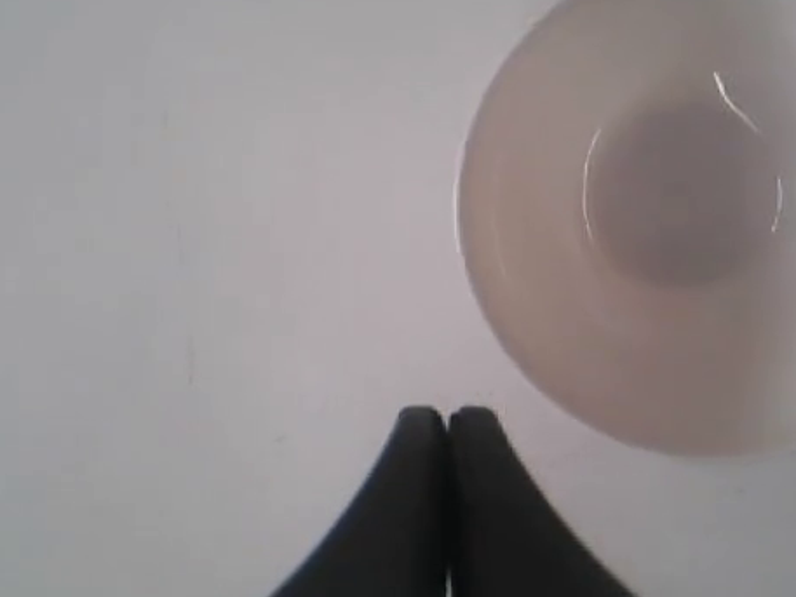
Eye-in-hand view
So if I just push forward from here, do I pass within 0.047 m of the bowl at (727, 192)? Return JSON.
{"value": false}
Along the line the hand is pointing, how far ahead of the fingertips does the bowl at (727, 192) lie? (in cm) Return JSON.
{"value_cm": 13.0}
